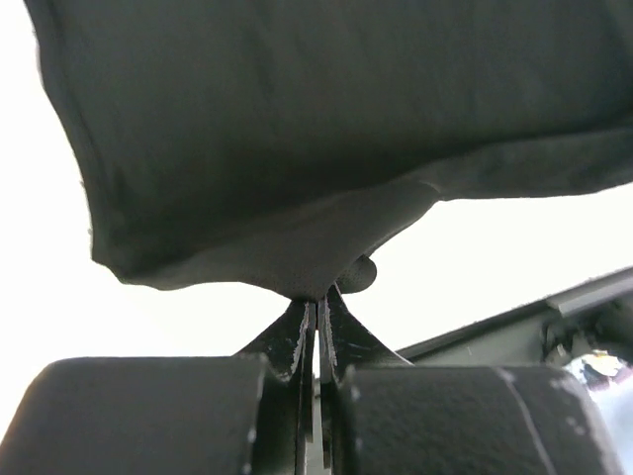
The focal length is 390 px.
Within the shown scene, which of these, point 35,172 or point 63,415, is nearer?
point 63,415

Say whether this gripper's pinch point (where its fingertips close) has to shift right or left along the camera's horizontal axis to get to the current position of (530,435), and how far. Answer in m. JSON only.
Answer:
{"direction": "right", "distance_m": 0.018}

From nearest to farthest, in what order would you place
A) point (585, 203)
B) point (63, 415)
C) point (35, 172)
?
point (63, 415), point (35, 172), point (585, 203)

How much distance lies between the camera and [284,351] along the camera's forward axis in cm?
7.9

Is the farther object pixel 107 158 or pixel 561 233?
pixel 561 233

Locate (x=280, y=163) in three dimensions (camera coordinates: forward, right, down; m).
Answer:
(0.270, -0.029, -0.052)

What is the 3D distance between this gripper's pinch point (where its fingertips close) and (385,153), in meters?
0.162

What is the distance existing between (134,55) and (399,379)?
27.2cm

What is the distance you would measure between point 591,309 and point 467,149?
318 mm

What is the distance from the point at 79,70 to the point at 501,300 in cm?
43.0

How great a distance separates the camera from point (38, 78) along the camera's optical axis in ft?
0.772

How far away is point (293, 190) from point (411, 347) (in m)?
0.223

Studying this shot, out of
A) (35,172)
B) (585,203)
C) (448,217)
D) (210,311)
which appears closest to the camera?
(35,172)

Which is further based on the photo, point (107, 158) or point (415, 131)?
point (415, 131)

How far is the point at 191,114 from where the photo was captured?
0.253 m

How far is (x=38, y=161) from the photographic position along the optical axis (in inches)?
9.74

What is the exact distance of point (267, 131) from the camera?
0.263 meters

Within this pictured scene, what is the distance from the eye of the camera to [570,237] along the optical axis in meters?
0.430

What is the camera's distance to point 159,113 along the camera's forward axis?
24.9 cm

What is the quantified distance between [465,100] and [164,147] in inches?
8.48

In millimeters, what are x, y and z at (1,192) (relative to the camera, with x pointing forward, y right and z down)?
(246, -206, -30)

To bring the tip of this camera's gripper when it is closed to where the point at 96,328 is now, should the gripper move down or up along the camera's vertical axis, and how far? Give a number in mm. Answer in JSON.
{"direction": "down", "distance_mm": 48}

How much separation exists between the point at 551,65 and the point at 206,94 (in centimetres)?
25.7

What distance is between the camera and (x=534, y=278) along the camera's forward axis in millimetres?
430

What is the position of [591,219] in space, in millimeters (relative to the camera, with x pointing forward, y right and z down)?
(433, 305, -22)

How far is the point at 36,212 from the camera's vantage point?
0.836 feet

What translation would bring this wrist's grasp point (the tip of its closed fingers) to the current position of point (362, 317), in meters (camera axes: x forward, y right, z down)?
(0.218, 0.040, 0.055)
